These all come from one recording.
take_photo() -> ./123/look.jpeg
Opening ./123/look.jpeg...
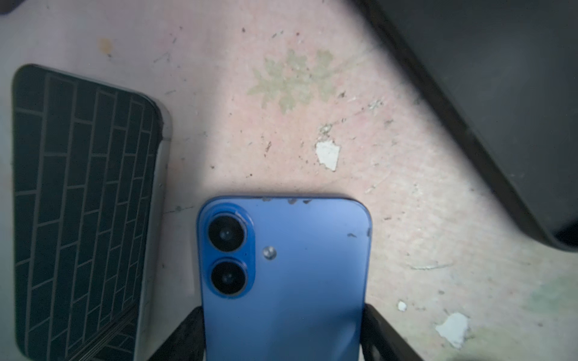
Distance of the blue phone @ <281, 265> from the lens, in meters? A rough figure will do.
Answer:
0.08
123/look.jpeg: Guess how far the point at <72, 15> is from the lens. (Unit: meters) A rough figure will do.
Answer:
0.09
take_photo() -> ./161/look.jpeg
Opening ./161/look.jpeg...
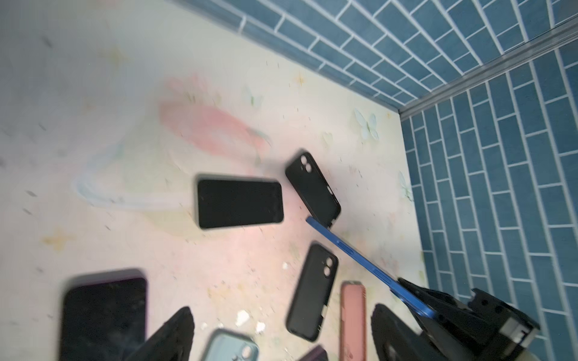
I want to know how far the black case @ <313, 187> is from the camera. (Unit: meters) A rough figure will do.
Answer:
0.42
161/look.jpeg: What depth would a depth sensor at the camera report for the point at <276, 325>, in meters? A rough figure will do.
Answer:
0.33
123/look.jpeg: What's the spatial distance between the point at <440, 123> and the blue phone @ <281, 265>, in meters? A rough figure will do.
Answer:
0.08
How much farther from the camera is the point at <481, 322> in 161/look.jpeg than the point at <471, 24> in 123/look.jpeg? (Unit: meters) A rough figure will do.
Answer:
0.12
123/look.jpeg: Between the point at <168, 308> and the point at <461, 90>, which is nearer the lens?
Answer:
point at <461, 90>
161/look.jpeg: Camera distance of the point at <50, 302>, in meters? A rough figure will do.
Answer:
0.20
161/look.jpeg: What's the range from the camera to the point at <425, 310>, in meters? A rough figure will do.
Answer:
0.21
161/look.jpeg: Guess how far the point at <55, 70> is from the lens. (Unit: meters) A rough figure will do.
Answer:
0.23
